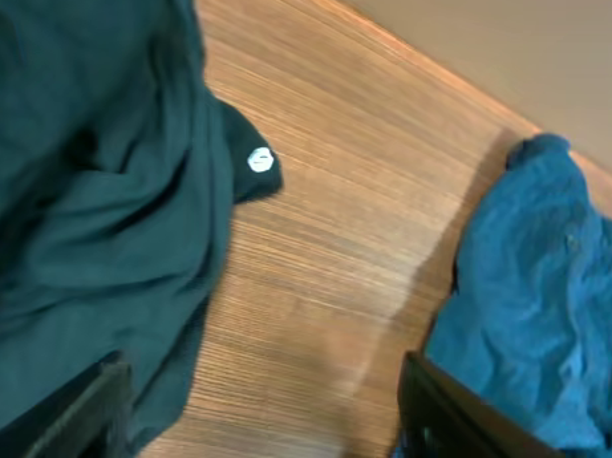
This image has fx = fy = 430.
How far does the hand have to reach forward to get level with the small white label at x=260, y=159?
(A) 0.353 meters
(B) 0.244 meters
B
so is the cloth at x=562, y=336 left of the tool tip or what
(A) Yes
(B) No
B
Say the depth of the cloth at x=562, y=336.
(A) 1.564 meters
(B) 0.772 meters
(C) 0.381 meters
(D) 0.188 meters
C
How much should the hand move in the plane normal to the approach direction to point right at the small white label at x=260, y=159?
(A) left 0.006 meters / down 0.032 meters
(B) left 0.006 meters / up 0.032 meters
A
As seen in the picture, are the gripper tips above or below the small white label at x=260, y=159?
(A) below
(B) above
A
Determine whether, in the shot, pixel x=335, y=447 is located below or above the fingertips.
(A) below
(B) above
A
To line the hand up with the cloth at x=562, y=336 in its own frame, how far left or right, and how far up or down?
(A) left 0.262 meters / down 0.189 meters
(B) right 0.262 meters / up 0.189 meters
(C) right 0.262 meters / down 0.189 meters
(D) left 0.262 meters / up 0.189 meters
C
